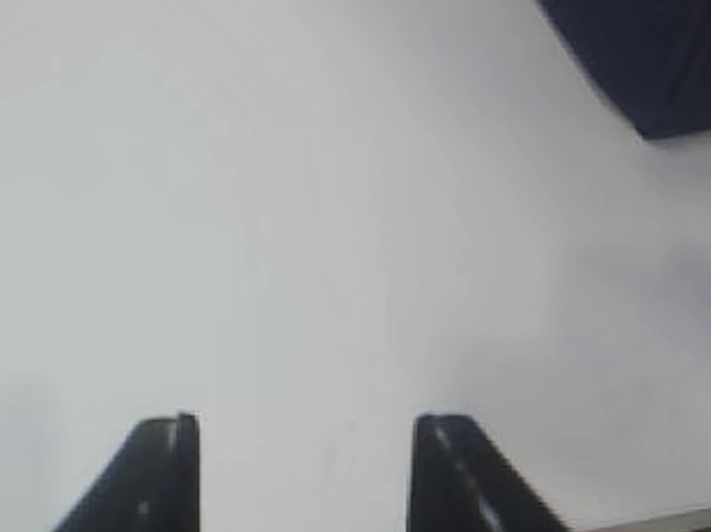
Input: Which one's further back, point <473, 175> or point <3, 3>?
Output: Point <3, 3> is more distant.
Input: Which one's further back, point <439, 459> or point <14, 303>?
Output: Point <14, 303> is more distant.
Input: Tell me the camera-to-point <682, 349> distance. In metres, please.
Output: Maybe 0.363 m.
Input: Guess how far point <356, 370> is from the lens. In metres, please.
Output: Depth: 0.358 m.
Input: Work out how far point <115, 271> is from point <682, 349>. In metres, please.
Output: Around 0.186 m.
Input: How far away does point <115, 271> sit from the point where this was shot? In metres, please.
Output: Its depth is about 0.381 m.
